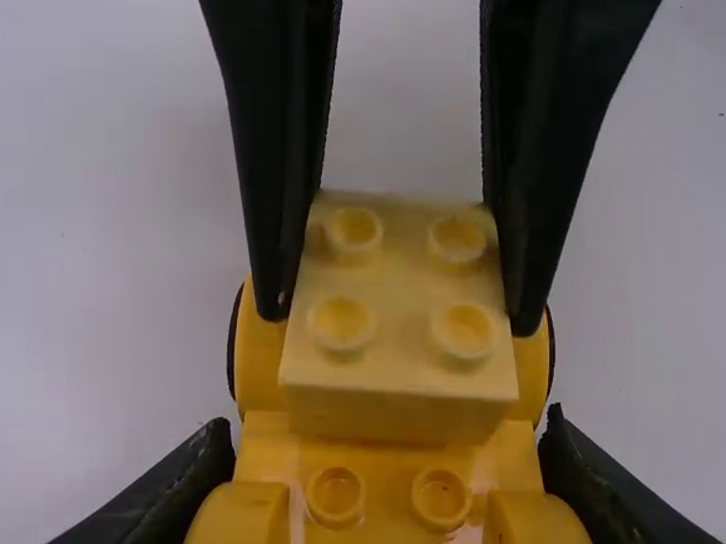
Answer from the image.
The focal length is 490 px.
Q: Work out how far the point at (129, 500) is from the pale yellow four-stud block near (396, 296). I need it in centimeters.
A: It's about 4.6 cm.
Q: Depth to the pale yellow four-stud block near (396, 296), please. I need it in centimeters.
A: Roughly 7.6 cm.
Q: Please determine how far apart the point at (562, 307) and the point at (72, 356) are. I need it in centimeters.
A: Around 12.2 cm.
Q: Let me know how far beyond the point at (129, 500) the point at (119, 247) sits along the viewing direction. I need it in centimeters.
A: I'd say 7.2 cm.
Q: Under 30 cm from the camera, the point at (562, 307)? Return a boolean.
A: True
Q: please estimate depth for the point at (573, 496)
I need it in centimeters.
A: It's roughly 6.4 cm from the lens.
